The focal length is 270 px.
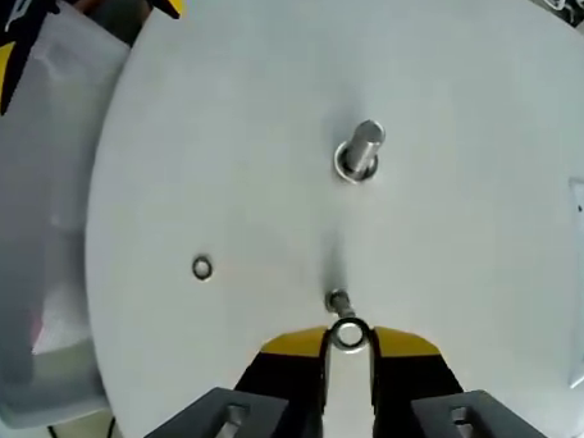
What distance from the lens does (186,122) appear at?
23.5 cm

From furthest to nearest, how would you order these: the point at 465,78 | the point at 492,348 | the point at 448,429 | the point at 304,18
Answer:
the point at 304,18 → the point at 465,78 → the point at 492,348 → the point at 448,429

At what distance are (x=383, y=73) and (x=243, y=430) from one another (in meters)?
0.288

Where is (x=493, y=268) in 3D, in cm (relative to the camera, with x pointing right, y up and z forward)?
(18.4, -4.9, 19.8)

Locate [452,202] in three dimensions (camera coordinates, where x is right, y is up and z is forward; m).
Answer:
(0.141, 0.014, 0.210)

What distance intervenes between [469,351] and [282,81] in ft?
1.016

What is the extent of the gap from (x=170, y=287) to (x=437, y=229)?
0.232 metres

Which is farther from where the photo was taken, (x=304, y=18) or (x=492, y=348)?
(x=304, y=18)

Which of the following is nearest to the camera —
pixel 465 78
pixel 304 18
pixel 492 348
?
pixel 492 348

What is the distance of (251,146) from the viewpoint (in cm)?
22.6

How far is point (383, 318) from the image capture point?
0.198 m

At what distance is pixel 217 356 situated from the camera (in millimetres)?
200

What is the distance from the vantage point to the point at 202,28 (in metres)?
0.257

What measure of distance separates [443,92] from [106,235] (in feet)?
1.215

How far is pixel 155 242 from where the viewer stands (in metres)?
0.218

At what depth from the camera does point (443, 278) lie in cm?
20.0

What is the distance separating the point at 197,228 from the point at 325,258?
0.353 ft

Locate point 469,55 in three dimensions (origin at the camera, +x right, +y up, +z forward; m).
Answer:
(0.210, 0.204, 0.237)

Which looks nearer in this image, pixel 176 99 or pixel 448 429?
pixel 448 429

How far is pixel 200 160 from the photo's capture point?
227 mm

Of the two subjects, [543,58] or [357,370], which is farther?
[543,58]

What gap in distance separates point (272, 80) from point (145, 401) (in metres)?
0.340

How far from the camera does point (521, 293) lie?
192 mm
